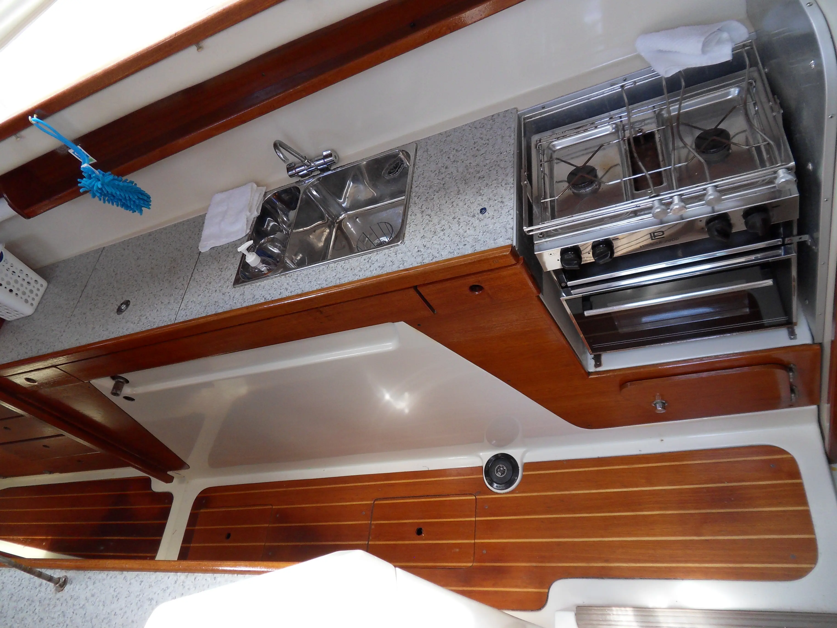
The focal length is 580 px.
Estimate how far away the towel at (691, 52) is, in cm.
125.2
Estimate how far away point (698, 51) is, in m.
1.22
